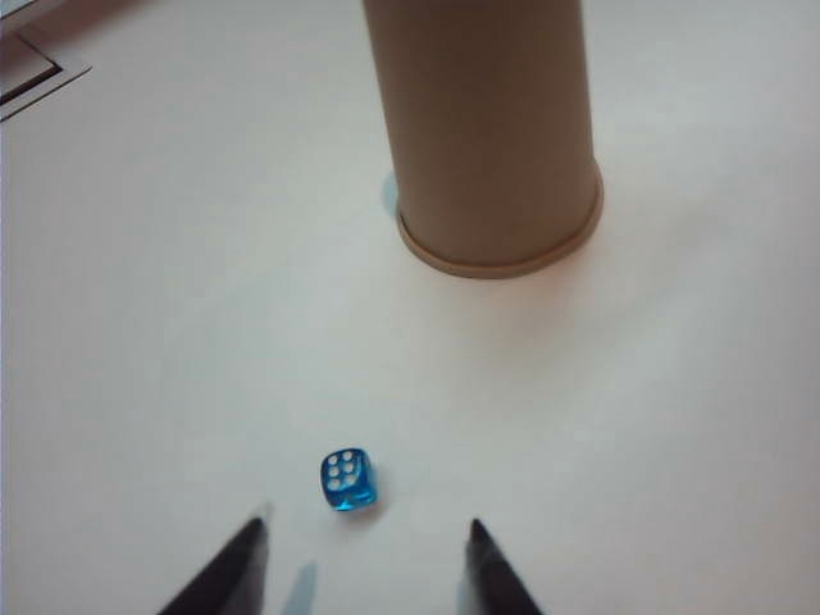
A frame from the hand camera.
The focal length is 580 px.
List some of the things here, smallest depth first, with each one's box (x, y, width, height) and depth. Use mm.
1. blue die: [320, 448, 58, 63]; 144 mm
2. brown cup: [364, 0, 239, 278]; 146 mm

